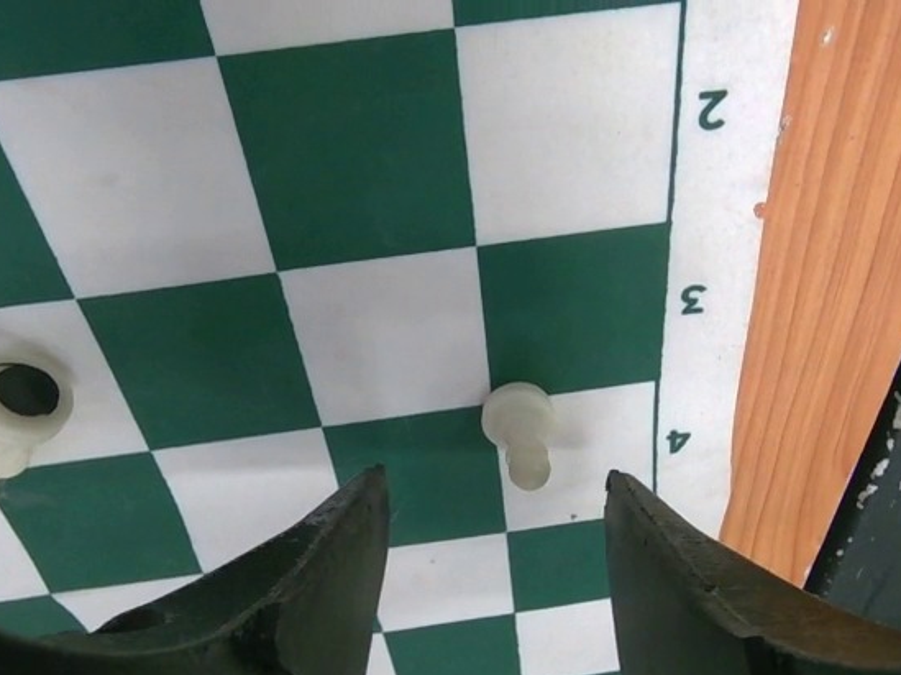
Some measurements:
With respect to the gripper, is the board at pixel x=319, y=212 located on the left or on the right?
Left.

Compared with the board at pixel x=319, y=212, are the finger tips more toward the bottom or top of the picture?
Bottom.

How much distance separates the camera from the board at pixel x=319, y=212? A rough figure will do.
13 cm.

